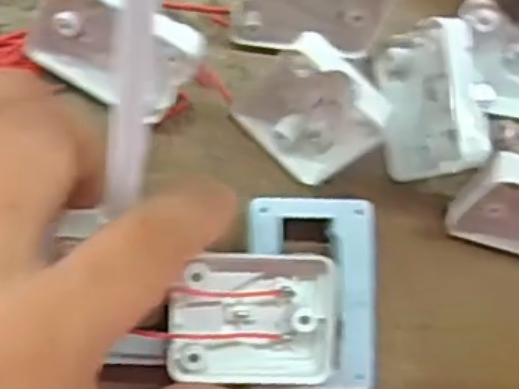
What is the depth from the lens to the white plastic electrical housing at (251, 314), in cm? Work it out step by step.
Edge pixels: (167, 322), (337, 322)
True size across the line of sight ≈ 5.1 cm
Size in the image = 337 - 167 = 170 px
Focal length ≈ 860 px
Distance from the camera = focal length · true size / size in the image = 860 · 5.1 / 170 = 25.8 cm
